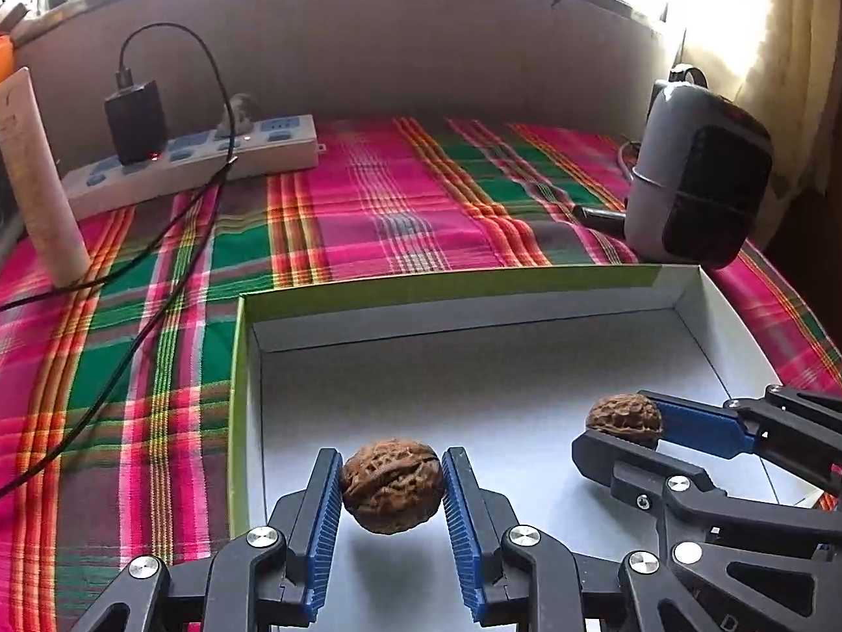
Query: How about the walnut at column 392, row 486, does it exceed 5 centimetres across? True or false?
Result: False.
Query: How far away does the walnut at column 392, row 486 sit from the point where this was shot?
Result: Roughly 0.103 metres from the viewpoint.
